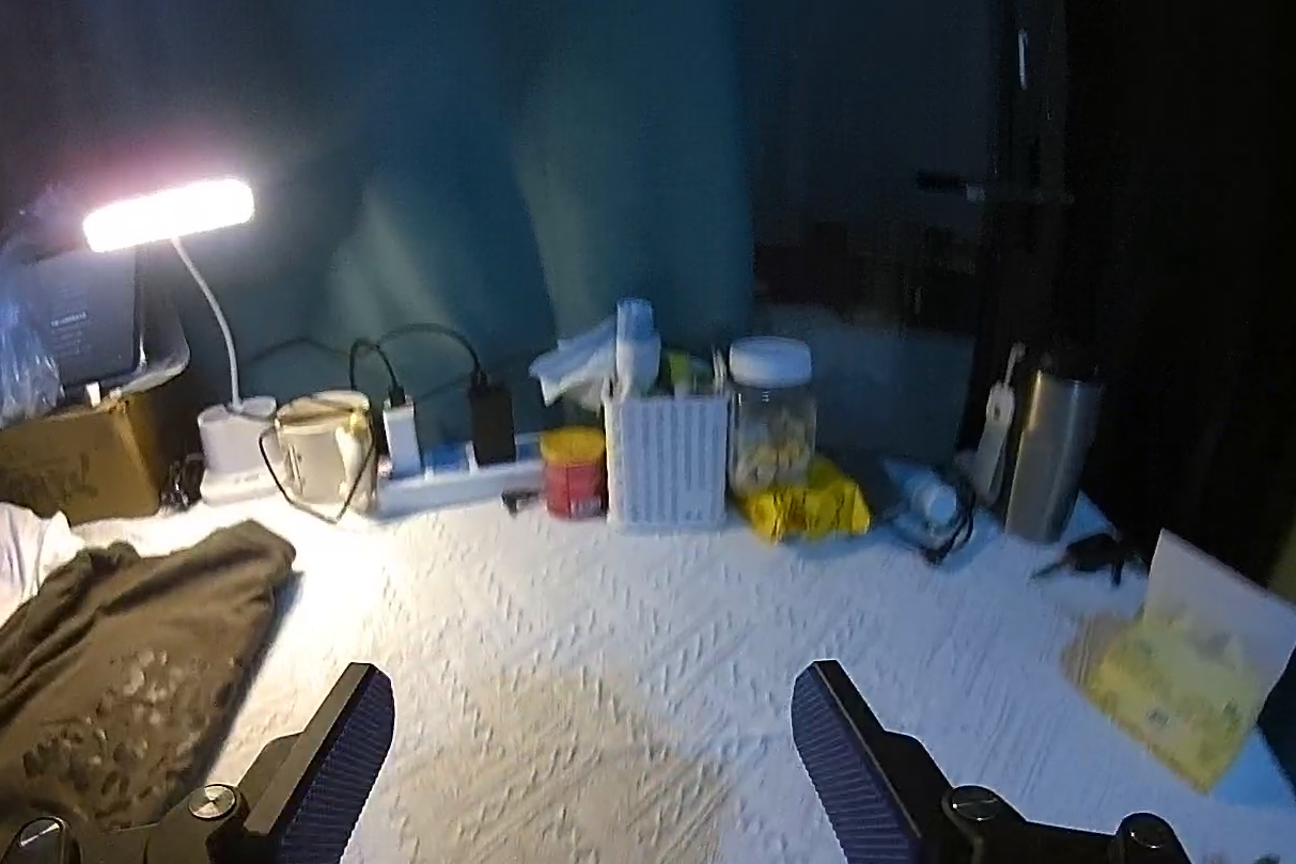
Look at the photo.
### To keep the yellow tissue pack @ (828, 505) from colliding with the desk lamp, which sideways direction in the image should it not be moved, right or left?
left

### Suppose a straight sweep across the picture passes the yellow tissue pack and then the desk lamp. Does it end on the left or right side?
left

